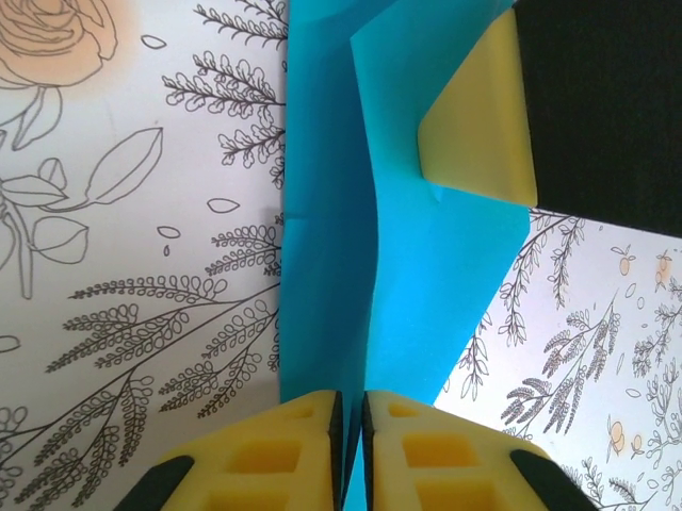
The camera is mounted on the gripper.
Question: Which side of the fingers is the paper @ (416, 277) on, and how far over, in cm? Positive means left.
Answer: -1.8

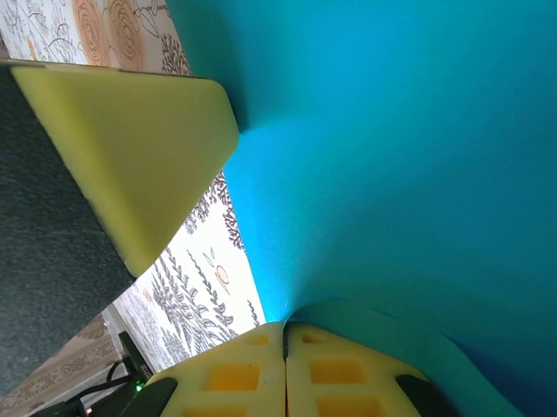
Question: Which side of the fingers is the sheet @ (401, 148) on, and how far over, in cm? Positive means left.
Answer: -1.7

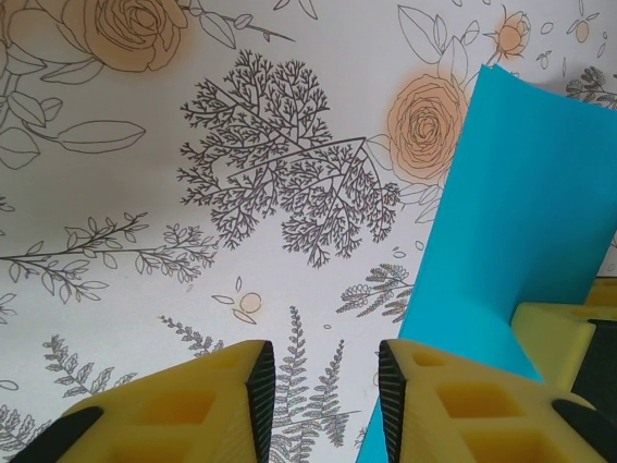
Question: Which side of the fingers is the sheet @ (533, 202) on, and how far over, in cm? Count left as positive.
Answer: -9.7

